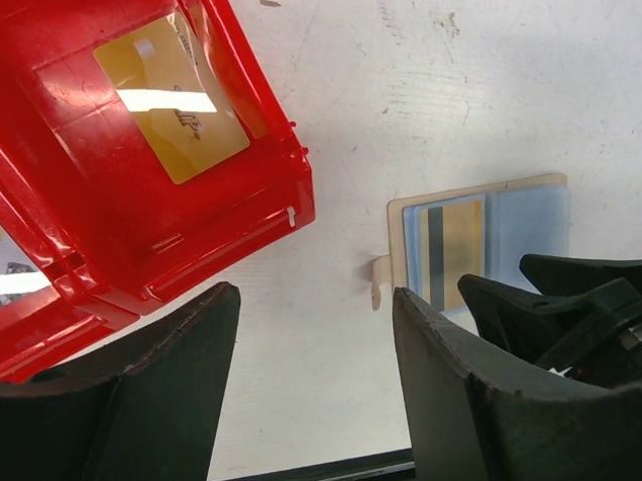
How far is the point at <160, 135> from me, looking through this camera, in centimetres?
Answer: 26.5 cm
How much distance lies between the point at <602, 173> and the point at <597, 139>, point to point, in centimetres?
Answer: 3.2 cm
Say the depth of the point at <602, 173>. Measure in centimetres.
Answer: 37.6 cm
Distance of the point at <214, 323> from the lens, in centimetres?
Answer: 12.4 cm
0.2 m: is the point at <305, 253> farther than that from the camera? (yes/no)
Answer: yes
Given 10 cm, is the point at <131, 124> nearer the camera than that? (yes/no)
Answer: no
